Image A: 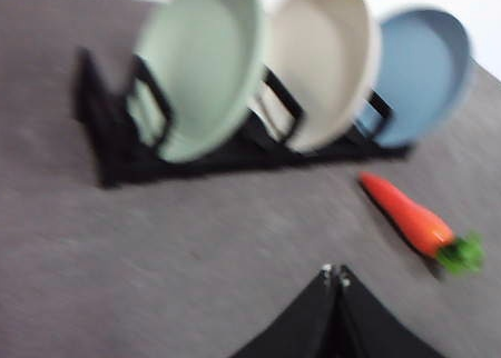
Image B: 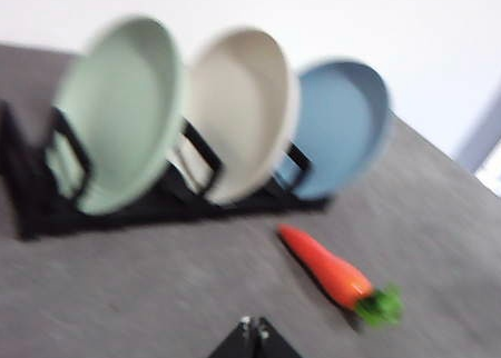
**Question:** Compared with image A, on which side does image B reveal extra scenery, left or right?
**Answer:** Right

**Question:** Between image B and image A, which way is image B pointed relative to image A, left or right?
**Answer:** Right

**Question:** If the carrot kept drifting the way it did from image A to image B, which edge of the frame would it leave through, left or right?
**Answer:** Left

